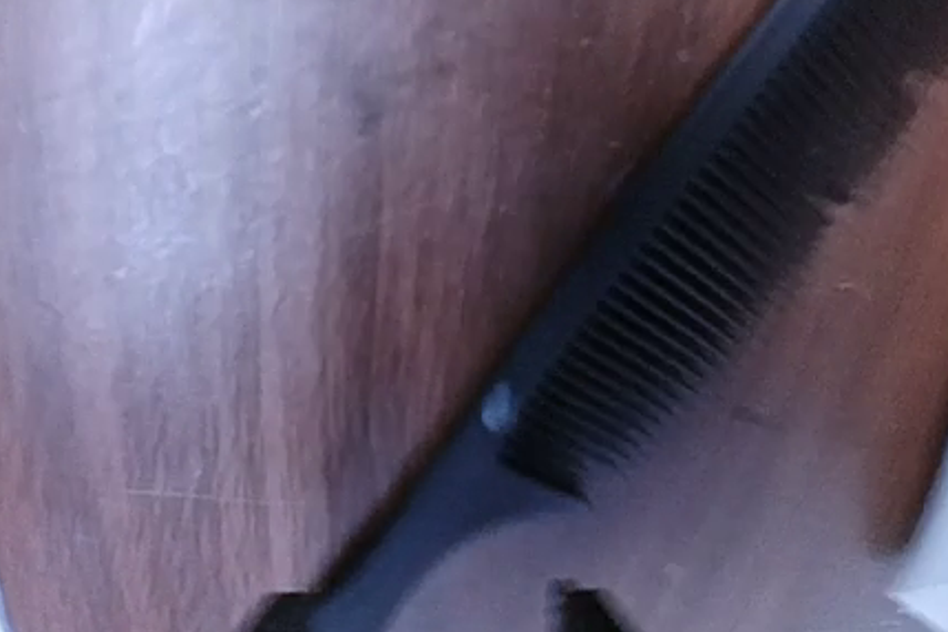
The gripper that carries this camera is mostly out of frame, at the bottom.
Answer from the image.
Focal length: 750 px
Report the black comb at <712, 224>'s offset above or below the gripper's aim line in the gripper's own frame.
In the wrist view, the vertical jog that puts the tool tip in line with the black comb at <712, 224> is 5.2 cm up.
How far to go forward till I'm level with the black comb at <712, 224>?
Along where the gripper points, the separation between its tips and the black comb at <712, 224> is 1.7 cm.
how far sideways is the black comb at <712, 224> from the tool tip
Measured sideways from the fingers, the position of the black comb at <712, 224> is 3.4 cm to the right.
